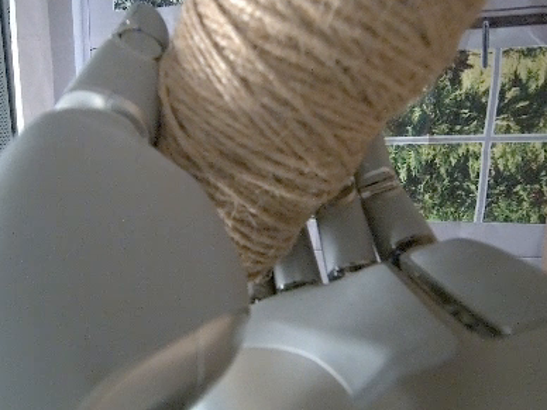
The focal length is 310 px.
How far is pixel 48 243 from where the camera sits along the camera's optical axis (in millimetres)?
43

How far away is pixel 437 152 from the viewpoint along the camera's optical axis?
19.94 inches

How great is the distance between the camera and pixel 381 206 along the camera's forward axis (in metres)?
0.109

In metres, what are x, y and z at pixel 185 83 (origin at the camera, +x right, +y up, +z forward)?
(-0.022, 0.027, 0.075)

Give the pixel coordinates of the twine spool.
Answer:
(305, 86)

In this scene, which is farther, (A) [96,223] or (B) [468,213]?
(B) [468,213]

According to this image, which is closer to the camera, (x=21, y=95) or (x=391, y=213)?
(x=391, y=213)

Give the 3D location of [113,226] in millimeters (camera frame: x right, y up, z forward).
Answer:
(-26, -3, 48)

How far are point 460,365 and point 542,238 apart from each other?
588 mm

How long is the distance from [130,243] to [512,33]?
1.963ft

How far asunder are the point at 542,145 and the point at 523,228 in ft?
0.371

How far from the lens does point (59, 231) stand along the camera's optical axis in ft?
0.144

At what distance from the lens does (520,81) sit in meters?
0.484

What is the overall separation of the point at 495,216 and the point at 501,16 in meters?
0.261

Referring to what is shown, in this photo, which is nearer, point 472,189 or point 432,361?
point 432,361

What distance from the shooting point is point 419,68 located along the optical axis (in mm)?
75

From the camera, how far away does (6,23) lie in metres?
1.134

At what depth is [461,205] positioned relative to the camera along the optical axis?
51.6cm
